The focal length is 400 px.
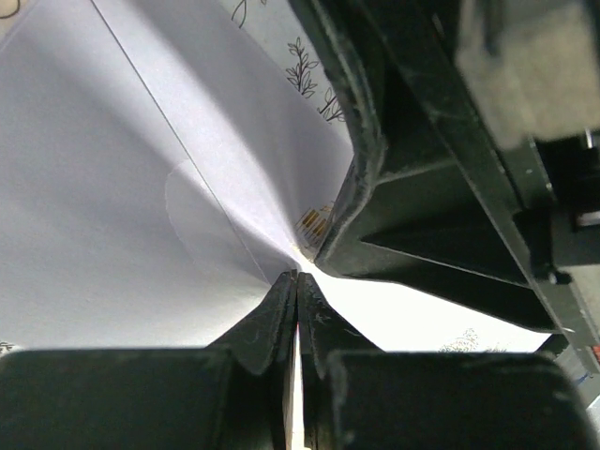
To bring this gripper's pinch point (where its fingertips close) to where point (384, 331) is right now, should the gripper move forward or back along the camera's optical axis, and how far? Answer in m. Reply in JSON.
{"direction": "forward", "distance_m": 0.042}

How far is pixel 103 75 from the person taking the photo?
10.1 centimetres

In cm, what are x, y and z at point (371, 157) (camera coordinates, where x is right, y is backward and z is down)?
(1.2, -6.5, -1.1)

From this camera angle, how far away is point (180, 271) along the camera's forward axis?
0.430 feet

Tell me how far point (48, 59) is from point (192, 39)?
0.113ft

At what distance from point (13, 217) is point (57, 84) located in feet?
0.119

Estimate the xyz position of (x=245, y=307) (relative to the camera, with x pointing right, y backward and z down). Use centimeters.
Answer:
(-2.0, -14.8, 3.1)

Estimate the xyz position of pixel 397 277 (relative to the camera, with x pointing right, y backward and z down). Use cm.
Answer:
(3.1, -12.7, 1.7)

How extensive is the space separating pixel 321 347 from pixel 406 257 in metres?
0.050

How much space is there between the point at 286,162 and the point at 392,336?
0.360 ft

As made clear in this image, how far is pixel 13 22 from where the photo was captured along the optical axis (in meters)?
0.090

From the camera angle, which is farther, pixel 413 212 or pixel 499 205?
pixel 413 212

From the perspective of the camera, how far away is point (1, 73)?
0.092 metres

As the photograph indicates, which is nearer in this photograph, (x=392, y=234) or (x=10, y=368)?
(x=10, y=368)

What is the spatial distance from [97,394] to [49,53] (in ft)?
0.306

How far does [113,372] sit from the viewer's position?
0.107ft

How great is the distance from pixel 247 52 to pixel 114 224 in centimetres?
6.2

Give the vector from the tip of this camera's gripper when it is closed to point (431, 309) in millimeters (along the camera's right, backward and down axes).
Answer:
(67, -52, 22)

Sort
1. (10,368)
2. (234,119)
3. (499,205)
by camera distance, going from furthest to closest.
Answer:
(234,119)
(499,205)
(10,368)

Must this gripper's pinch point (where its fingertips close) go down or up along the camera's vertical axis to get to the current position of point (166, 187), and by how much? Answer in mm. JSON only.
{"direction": "up", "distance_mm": 31}

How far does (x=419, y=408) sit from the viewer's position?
0.030m

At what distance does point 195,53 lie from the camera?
0.108m

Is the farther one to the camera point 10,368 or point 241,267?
point 241,267

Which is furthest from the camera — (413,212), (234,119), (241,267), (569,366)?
(569,366)

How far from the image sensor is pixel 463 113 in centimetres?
4.8

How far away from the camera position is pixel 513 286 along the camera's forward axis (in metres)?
0.103

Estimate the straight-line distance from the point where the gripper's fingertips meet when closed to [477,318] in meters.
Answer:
0.129
